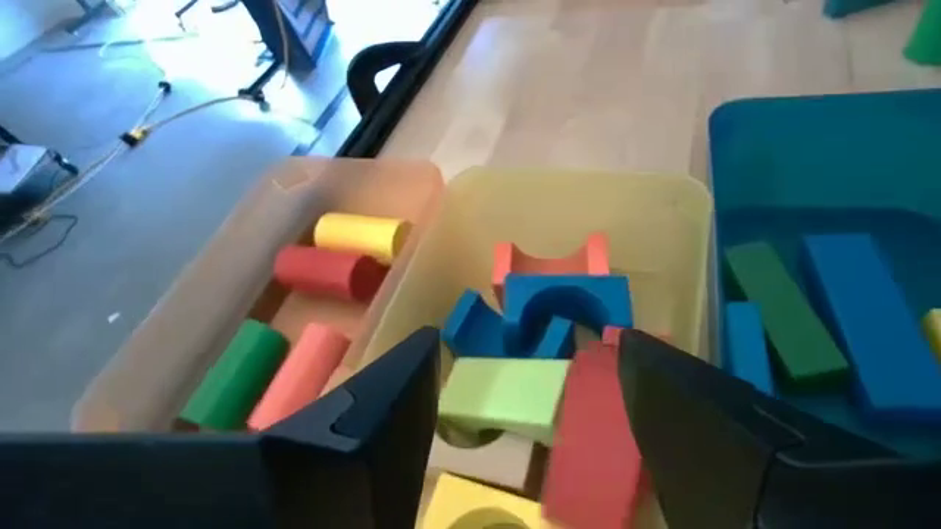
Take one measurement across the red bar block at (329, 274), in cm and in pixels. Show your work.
Actual span ≈ 2.7 cm
Endpoints: (326, 295), (333, 251)
Span in the image = sqrt((333 - 326)^2 + (295 - 251)^2) = 45 px
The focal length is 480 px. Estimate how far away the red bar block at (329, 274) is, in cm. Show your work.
Distance = focal length * actual span / span in the image = 480 * 2.7 / 45 = 28.8 cm
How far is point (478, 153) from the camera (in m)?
0.367
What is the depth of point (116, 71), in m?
3.060
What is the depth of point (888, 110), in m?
0.219
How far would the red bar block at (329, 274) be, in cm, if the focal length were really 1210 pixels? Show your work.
Distance = focal length * actual span / span in the image = 1210 * 2.7 / 45 = 72.6 cm
